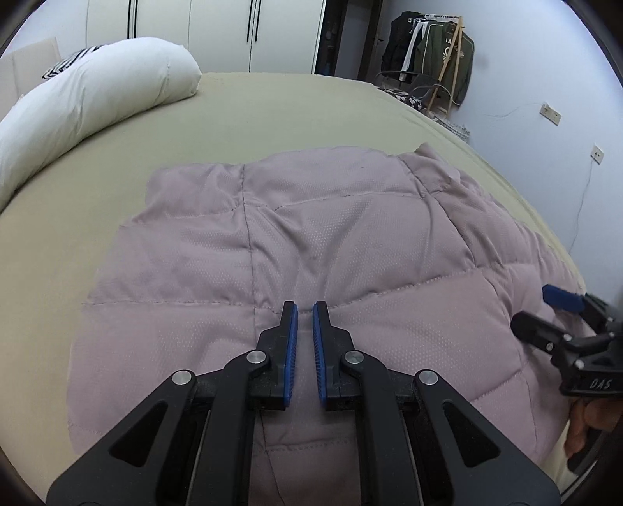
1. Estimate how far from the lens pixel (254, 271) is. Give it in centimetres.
15.4 cm.
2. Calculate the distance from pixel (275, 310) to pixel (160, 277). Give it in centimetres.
8.5 cm.
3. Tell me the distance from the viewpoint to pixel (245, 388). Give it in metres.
0.068 m.
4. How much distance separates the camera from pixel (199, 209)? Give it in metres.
0.190 m.
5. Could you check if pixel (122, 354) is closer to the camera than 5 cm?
No.
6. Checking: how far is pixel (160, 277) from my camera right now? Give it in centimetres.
14.5 cm.
